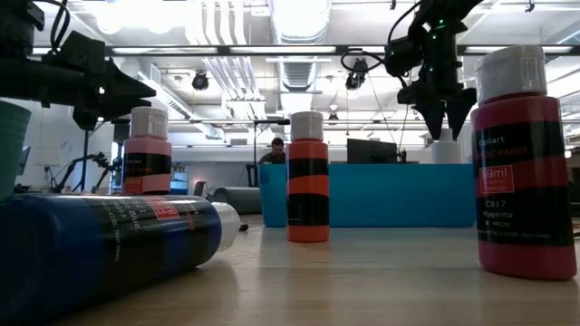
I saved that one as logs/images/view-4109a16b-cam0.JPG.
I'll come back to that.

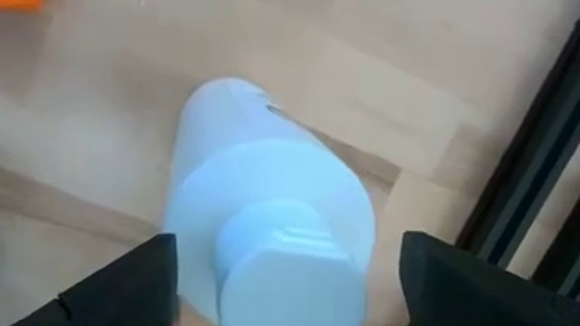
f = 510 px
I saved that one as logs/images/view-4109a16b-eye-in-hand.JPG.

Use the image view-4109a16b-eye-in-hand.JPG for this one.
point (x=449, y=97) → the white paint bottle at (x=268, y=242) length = 194 millimetres.
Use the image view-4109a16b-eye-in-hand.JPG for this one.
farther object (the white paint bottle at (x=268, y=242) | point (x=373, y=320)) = Point (x=373, y=320).
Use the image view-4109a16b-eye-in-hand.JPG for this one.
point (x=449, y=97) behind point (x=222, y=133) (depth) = 128 millimetres.
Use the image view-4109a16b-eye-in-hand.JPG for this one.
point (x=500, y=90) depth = 263 millimetres.
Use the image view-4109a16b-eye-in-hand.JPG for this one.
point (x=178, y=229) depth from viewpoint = 114 millimetres.
